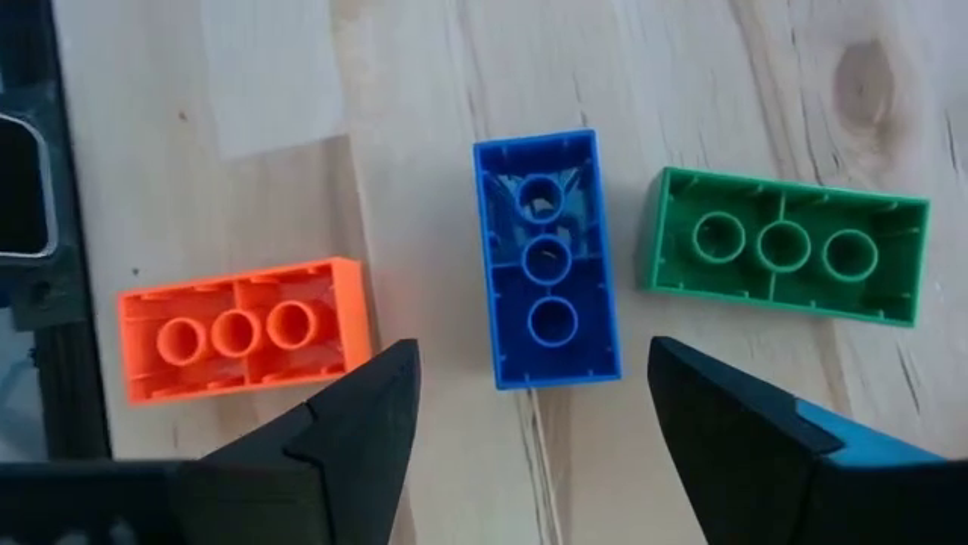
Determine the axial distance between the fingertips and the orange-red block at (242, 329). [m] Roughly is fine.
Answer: Roughly 0.03m
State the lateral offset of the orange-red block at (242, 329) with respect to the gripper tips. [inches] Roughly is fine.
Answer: 3in to the left
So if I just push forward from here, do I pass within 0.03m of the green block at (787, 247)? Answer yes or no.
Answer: No
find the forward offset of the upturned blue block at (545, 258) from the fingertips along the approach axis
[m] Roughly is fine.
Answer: Roughly 0.03m
